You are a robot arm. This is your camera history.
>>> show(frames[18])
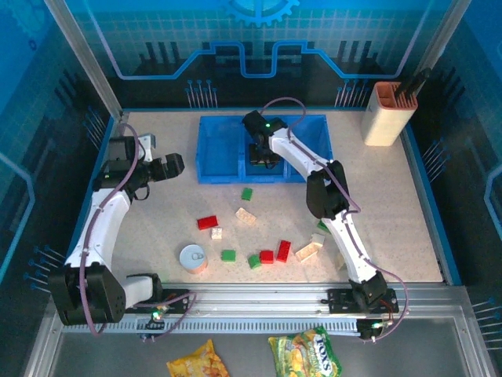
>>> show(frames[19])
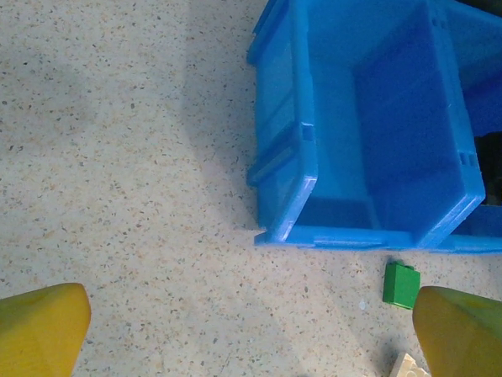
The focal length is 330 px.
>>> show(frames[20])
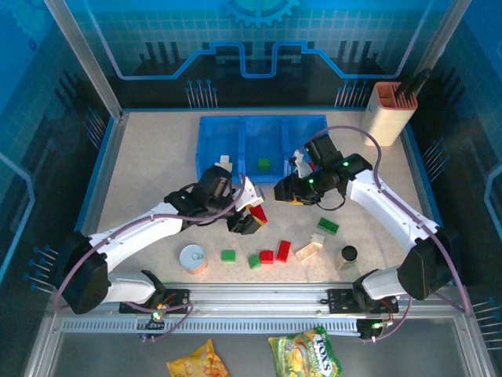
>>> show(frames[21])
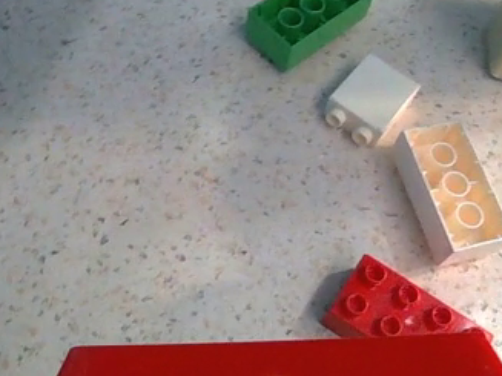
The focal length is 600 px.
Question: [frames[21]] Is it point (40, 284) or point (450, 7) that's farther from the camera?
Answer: Point (450, 7).

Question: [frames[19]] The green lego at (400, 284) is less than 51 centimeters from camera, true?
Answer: Yep.

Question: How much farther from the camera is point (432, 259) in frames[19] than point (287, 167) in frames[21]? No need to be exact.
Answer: 8 centimeters.

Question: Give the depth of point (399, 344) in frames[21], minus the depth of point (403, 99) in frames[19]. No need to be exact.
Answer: -24 centimeters.

